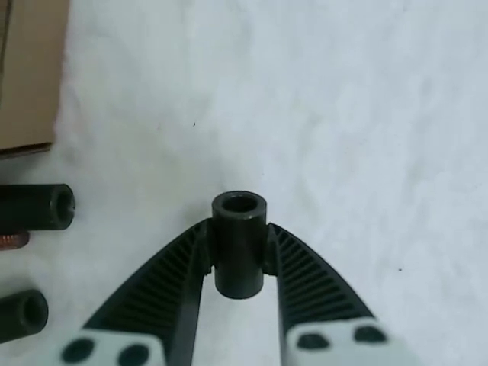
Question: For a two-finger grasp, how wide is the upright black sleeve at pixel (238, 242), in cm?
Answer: 1.7 centimeters

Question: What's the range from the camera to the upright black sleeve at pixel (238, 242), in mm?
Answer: 117 millimeters

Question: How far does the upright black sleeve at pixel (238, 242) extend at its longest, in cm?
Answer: 3.9 centimeters

